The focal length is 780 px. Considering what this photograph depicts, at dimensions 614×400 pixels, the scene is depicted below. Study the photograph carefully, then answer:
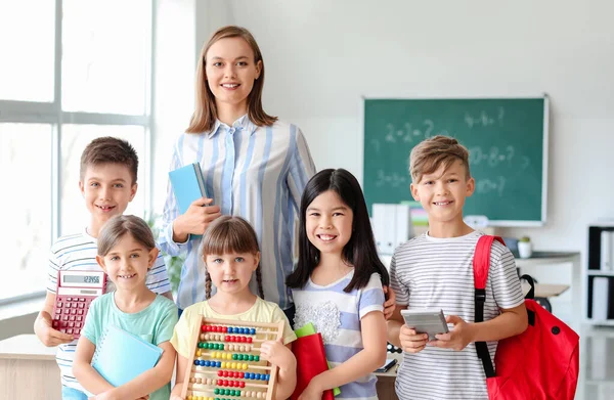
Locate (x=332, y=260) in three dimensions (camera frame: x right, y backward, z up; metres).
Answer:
(0.07, -2.16, -0.17)

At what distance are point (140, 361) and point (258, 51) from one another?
0.93 m

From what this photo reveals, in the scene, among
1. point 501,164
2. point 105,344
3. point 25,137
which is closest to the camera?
point 105,344

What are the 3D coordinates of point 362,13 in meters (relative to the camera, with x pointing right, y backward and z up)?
(0.48, -6.81, 1.62)

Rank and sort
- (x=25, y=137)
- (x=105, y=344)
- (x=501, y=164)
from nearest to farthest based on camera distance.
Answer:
(x=105, y=344), (x=25, y=137), (x=501, y=164)

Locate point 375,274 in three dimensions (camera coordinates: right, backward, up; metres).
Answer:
(0.18, -2.12, -0.20)

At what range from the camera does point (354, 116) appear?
24.8 feet

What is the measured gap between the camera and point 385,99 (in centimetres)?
743

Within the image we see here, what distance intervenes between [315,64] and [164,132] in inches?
66.4

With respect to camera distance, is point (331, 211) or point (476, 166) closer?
point (331, 211)

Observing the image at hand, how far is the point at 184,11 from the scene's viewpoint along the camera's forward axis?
6258mm

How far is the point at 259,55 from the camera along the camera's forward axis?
2303 mm

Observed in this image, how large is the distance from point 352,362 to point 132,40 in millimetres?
4707

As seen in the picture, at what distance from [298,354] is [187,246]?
18.2 inches

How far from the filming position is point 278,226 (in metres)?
2.22

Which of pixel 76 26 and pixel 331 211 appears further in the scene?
pixel 76 26

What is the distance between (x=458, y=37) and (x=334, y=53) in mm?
1126

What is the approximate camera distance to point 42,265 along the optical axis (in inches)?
195

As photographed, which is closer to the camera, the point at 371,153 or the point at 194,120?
the point at 194,120

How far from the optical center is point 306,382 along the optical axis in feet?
6.64

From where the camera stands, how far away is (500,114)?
7227mm

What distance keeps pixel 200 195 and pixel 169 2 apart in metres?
4.48

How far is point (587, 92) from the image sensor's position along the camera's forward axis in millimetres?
7043
